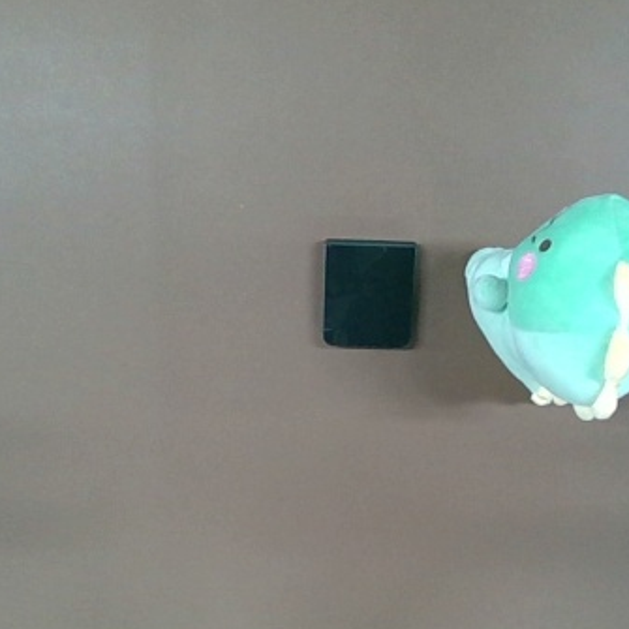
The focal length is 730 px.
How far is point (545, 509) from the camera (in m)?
0.628
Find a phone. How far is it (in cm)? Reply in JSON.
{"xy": [370, 293], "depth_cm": 58.1}
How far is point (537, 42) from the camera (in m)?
0.538
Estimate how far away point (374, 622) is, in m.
0.661
